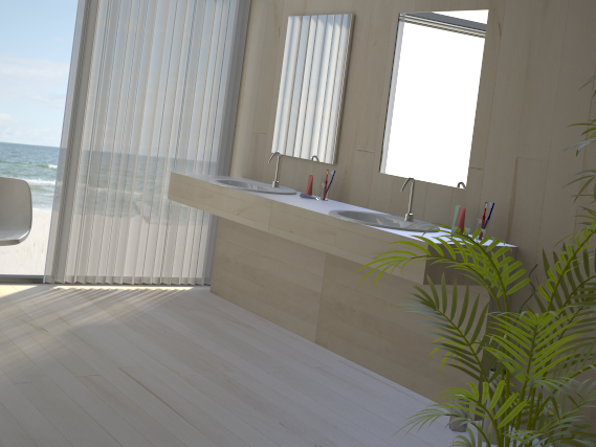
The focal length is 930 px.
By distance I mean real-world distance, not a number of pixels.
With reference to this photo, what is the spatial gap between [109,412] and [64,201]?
2286mm

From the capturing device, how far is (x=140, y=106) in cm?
577

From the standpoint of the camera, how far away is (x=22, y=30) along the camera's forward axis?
15.0 meters

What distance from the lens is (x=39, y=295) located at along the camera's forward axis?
5.41 m

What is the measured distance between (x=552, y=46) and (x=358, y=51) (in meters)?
1.37

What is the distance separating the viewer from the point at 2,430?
331 centimetres

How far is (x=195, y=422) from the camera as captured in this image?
3691mm

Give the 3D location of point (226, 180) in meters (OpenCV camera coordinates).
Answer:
(-0.44, -0.26, 5.67)

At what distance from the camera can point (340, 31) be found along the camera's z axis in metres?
5.31

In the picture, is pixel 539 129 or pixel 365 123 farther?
pixel 365 123

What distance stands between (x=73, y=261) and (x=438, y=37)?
261 centimetres

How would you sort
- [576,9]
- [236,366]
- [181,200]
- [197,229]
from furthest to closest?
1. [197,229]
2. [181,200]
3. [236,366]
4. [576,9]

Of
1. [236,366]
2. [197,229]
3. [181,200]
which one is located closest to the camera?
[236,366]

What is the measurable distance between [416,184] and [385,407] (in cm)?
116

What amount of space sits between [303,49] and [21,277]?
2217 millimetres

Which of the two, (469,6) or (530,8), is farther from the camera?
(469,6)

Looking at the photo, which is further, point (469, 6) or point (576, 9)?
point (469, 6)

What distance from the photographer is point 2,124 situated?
1516 cm

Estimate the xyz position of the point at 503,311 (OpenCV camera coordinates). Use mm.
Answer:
(903, 380, 4243)

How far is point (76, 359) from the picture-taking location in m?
4.27

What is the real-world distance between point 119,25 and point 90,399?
2689 millimetres

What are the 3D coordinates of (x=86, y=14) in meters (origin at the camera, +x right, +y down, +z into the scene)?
(-1.28, -1.26, 5.44)

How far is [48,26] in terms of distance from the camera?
15.2 meters
